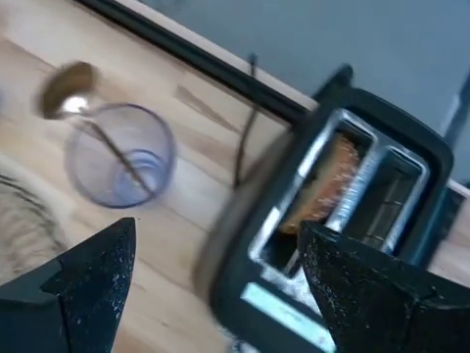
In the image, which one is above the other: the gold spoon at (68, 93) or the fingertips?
The gold spoon at (68, 93) appears above the fingertips in the image.

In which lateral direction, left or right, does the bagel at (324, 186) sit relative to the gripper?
It's right for the bagel at (324, 186).

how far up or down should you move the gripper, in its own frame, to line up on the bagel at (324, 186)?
The up/down offset of the bagel at (324, 186) from the tool axis, in gripper coordinates, is 3.5 centimetres down.

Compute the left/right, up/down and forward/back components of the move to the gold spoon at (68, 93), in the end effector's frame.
Go 9.5 centimetres left, 3.4 centimetres up and 12.9 centimetres forward.

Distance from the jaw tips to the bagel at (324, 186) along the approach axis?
13.0 centimetres along the approach axis.

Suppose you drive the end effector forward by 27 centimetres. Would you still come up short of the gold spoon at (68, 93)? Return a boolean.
false

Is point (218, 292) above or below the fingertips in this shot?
In the shot, point (218, 292) is below the fingertips.

